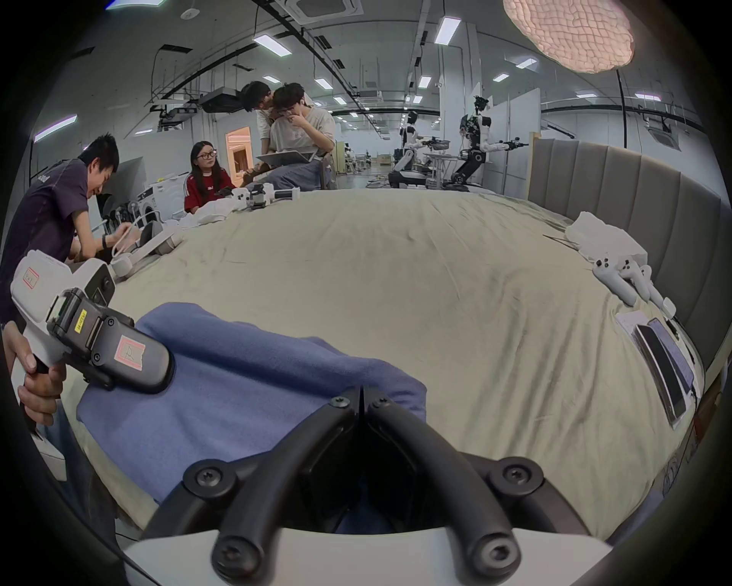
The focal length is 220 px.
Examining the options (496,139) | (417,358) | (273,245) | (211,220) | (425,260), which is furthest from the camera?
(496,139)

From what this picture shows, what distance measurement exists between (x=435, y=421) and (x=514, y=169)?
3.501 meters

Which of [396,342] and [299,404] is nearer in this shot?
[299,404]

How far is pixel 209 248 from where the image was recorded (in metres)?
0.405

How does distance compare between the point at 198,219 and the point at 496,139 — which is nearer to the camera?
the point at 198,219

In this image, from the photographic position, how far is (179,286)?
277mm

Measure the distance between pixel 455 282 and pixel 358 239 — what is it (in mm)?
193

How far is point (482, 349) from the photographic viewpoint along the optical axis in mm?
172

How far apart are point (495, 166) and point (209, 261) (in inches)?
161.05

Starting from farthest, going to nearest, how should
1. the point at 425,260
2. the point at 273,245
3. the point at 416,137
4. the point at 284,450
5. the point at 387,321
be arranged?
the point at 416,137 → the point at 273,245 → the point at 425,260 → the point at 387,321 → the point at 284,450

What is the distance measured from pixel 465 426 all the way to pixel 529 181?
1.238 meters

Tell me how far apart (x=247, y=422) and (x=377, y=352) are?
115mm

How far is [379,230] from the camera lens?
0.420m

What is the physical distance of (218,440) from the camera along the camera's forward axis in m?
0.098

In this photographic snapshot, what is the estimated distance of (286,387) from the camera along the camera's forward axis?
5.33 inches

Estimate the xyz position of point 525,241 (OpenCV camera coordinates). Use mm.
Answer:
(347, -114, 384)

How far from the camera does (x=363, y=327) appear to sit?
0.662ft

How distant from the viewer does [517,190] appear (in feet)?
7.525

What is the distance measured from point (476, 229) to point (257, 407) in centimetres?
49.3

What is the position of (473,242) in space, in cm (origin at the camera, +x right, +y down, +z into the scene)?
(20.1, -9.7, 37.0)

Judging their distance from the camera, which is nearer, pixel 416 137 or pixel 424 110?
pixel 416 137

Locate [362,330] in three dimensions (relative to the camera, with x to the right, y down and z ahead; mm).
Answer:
(-4, 34, 200)

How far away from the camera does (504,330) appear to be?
18.9cm
